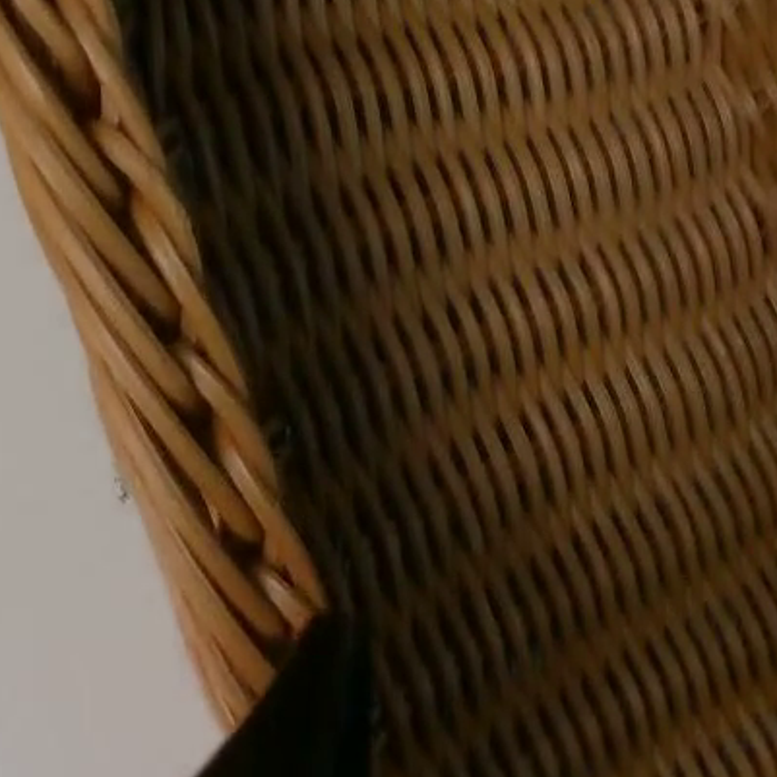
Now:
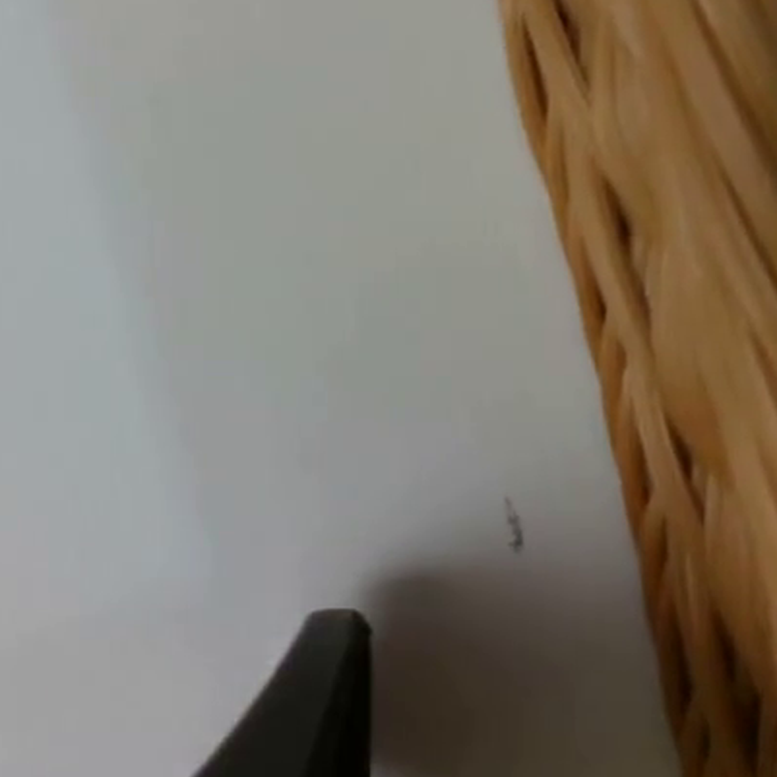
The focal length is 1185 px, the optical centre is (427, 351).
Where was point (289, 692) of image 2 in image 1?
on the gripper
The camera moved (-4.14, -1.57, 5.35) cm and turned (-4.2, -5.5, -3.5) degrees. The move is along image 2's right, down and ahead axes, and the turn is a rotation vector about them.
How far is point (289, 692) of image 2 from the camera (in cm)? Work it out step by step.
Match in image 1: it moves with the camera, so can't triangulate
Estimated depth ≈ 9.3 cm
